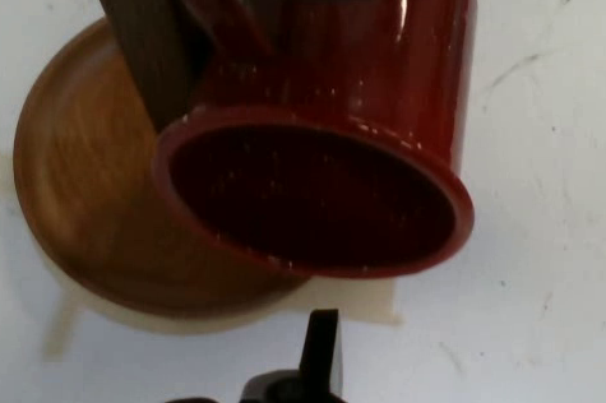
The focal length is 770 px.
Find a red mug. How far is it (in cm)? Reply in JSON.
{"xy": [310, 160], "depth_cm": 29.3}
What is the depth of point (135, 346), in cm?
30.7
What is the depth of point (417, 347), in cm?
30.9
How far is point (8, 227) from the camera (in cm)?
32.5
